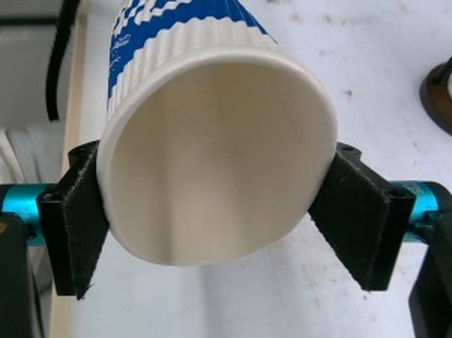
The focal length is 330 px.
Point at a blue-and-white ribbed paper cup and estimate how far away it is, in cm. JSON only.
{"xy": [180, 200], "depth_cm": 11.4}
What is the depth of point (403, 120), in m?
0.30
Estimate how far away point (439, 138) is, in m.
0.29
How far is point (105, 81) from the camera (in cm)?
32.4
